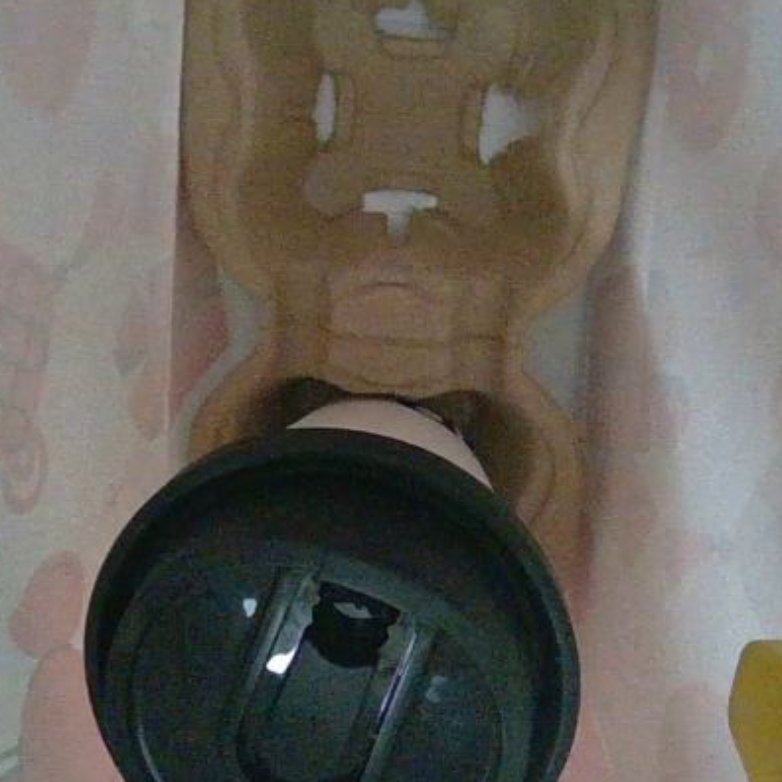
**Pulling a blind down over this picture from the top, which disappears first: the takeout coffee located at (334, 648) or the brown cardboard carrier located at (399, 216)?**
the brown cardboard carrier

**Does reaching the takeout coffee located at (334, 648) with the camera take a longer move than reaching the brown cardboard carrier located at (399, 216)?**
no

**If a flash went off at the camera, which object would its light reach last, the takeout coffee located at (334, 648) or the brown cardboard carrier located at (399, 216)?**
the brown cardboard carrier

